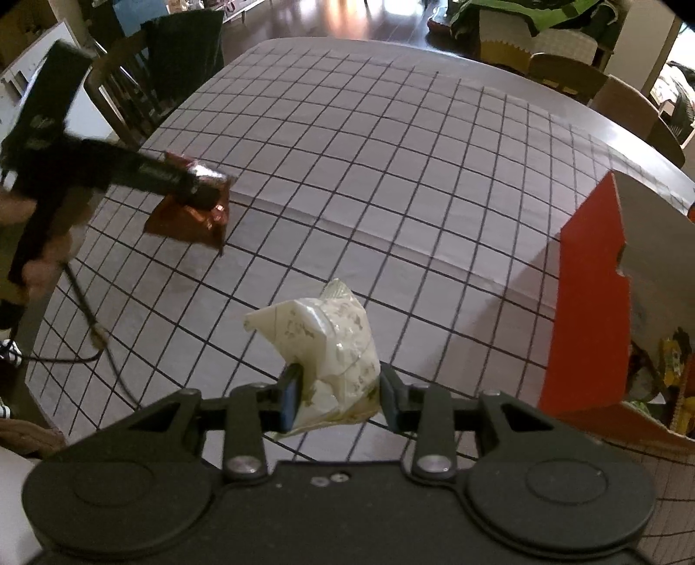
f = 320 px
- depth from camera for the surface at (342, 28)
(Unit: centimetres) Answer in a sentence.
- The distance between the lens and the surface at (342, 28) is 197.7 cm.
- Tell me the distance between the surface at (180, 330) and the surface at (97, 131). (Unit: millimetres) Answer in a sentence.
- The segment joining the surface at (180, 330) and the surface at (97, 131) has a length of 2015 mm.
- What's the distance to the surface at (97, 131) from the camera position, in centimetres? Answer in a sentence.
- From the viewpoint of this photo, the surface at (97, 131) is 136.5 cm away.
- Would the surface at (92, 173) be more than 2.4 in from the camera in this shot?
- yes
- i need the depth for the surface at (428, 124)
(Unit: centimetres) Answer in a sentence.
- In camera coordinates, the surface at (428, 124) has a depth of 35.8 cm.
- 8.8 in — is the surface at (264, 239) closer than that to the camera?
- no
